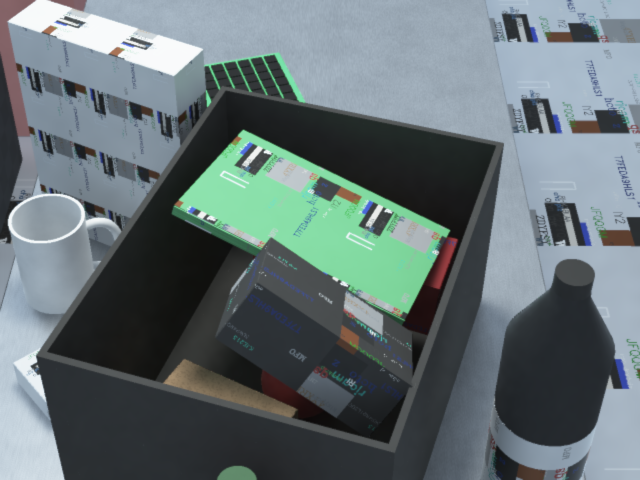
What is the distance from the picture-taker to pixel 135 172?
4.095ft

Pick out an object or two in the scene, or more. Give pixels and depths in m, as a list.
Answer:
- bottle (550, 383): 0.901 m
- mug (55, 259): 1.219 m

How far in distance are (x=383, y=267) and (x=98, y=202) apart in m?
0.40

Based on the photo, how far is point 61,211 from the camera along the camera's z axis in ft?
4.17

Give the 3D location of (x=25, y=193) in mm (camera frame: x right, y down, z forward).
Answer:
(-659, -104, 2595)

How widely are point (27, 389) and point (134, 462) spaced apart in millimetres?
239

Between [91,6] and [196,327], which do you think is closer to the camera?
[196,327]

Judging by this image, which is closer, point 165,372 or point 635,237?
point 165,372

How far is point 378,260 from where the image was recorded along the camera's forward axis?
1.07 m

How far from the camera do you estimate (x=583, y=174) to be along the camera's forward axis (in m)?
2.66

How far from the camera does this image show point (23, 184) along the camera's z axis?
2618mm

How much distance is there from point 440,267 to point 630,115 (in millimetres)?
1863

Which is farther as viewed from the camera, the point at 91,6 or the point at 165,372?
the point at 91,6

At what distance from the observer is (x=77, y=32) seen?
1.18 m

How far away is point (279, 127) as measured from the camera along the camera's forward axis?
1218 millimetres

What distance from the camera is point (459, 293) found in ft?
3.46

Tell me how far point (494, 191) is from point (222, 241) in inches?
12.83

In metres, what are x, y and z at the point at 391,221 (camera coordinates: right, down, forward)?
(0.069, -0.018, 1.124)
